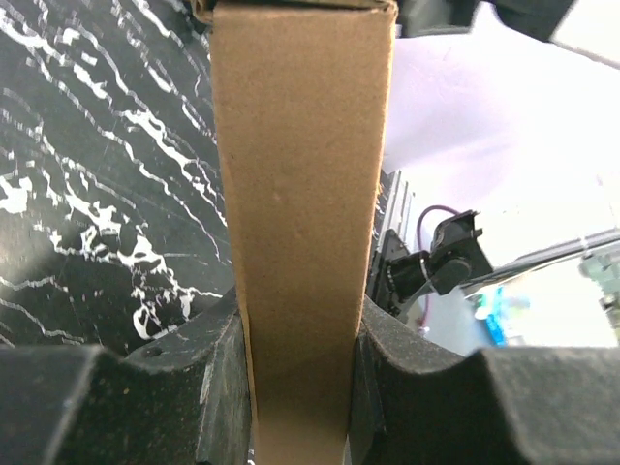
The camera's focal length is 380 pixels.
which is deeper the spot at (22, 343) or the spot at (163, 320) the spot at (163, 320)
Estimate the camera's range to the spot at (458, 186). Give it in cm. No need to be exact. about 76 centimeters
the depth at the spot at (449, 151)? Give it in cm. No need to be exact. about 72 centimeters
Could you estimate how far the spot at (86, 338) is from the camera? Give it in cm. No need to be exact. about 23 centimeters
